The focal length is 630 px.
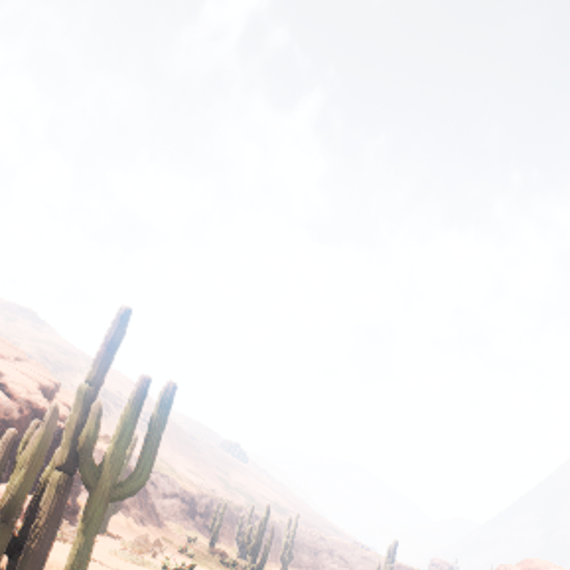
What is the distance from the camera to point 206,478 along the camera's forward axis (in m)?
75.3

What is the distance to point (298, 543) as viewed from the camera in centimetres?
7009

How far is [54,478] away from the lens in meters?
8.23

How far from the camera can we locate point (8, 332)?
7707 cm

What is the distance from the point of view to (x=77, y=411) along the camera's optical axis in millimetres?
8563

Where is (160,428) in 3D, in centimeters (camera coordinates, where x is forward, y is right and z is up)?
(847, -169, -183)

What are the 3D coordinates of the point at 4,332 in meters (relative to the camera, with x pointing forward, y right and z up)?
(76.21, -35.12, -5.83)

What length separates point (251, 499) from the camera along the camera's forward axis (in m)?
79.0

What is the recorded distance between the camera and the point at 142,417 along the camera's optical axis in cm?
8029

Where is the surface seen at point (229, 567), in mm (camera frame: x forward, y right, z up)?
(32768, -3016, -13213)

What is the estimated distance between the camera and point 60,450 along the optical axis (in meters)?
8.43

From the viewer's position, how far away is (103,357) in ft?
29.1
